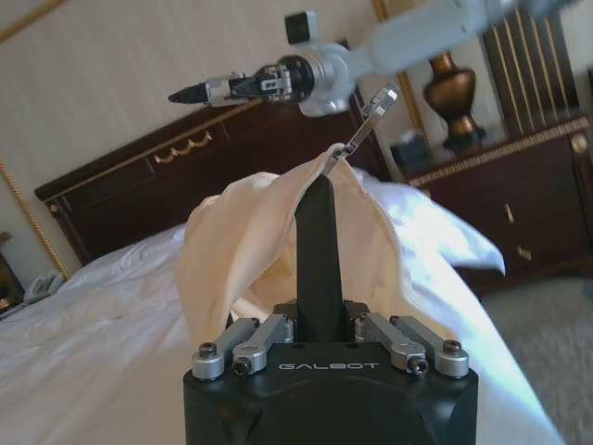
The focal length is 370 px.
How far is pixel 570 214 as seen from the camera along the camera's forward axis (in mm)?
1323

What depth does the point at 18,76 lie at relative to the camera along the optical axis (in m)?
2.035

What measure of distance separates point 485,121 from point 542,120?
1.289ft

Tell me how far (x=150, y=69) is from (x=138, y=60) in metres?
0.077

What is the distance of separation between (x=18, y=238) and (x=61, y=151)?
693 millimetres

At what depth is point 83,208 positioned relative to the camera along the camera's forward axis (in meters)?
2.158

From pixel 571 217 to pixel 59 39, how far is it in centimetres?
255.3

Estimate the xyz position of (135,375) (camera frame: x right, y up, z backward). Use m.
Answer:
(-0.288, -0.261, -0.643)

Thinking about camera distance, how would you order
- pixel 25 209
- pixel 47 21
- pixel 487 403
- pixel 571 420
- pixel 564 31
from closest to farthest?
pixel 487 403 < pixel 571 420 < pixel 564 31 < pixel 47 21 < pixel 25 209

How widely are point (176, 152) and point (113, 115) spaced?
1.403 feet

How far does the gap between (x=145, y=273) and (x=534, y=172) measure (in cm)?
138.4

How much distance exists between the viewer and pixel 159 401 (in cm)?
53.0

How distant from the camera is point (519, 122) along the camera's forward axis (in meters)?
1.485

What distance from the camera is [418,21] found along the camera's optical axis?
19.50 inches

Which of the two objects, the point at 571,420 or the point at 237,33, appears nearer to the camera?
the point at 571,420

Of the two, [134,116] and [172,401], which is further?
[134,116]

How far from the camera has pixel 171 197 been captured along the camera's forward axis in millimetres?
2057

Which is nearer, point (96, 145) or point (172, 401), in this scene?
point (172, 401)

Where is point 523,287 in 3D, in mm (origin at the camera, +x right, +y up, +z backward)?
(908, -243, -1461)

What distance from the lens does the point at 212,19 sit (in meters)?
1.797

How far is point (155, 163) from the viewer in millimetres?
2010

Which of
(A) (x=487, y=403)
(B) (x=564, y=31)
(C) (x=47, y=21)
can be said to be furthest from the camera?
(C) (x=47, y=21)

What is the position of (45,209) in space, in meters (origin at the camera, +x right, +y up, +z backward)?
(-1.559, 0.114, -2.234)
